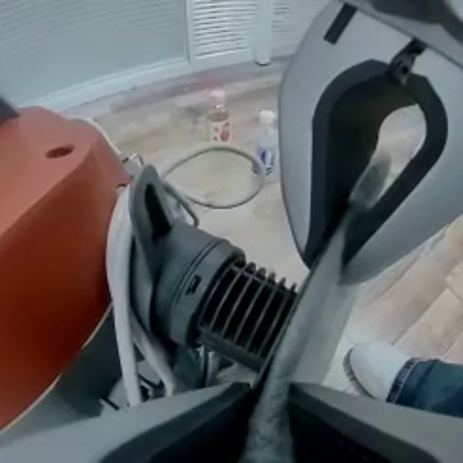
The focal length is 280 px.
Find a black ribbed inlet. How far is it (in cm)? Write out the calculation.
Location: (249, 303)
Endpoints: (223, 354), (264, 272)
Apparent size = sqrt((264 - 223)**2 + (354 - 272)**2) = 92 px
True size ~ 4.3 cm
Depth = focal length * true size / apparent size = 280 * 4.3 / 92 = 13.1 cm
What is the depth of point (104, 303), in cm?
12.4
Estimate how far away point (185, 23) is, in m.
0.973
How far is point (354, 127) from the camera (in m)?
0.132
